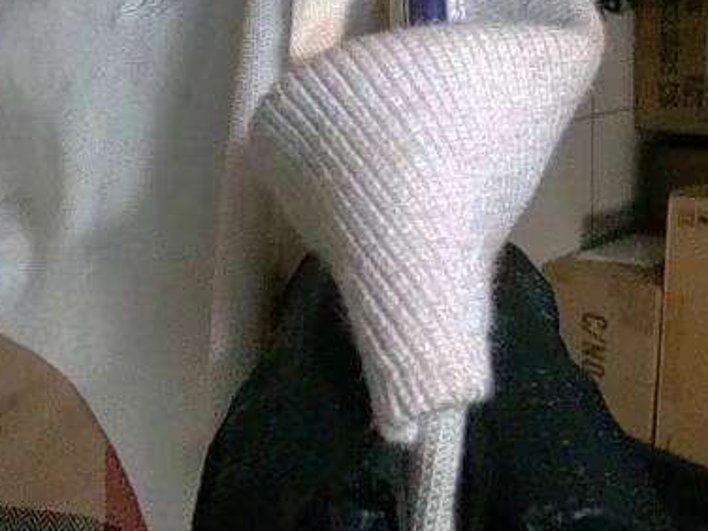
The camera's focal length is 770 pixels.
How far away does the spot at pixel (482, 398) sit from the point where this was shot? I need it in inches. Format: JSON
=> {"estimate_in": 2.5}
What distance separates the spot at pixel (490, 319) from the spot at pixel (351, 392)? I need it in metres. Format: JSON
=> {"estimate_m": 0.013}
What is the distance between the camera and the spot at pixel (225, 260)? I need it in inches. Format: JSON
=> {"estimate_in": 3.5}
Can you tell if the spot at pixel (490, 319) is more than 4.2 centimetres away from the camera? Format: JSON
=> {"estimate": true}
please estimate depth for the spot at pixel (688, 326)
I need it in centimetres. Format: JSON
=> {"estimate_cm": 110.2}
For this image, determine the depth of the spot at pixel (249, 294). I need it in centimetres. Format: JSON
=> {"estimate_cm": 8.4}
